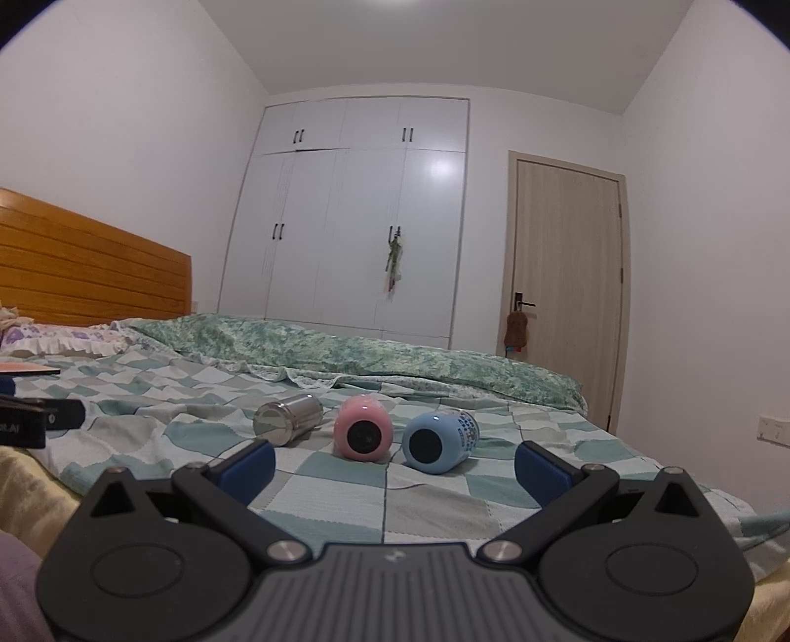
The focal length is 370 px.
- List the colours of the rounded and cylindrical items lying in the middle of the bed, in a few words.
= Silver, pink and blue
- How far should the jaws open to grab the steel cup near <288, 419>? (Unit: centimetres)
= 6.1
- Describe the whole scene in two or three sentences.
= A gripper with two dark jaws faces a bed with a checked, patterned sheet, where three cup-like objects lie. A green patterned cover is bunched along the far side of the bed, and a wooden headboard stands on the left. Behind the bed are tall white cupboards and a closed wooden door between plain white walls.
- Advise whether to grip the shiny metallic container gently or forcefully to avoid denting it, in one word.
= Gently
